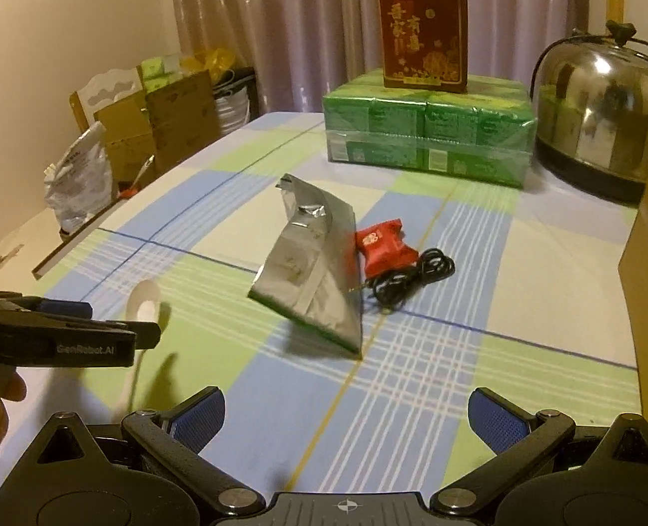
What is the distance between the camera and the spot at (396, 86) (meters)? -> 0.45 m
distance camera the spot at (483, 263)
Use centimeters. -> 30 cm
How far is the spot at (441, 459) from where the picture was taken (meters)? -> 0.18 m
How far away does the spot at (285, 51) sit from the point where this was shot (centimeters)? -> 142 cm
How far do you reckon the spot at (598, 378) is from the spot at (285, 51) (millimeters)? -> 1619 mm
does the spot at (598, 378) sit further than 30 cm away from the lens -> nope
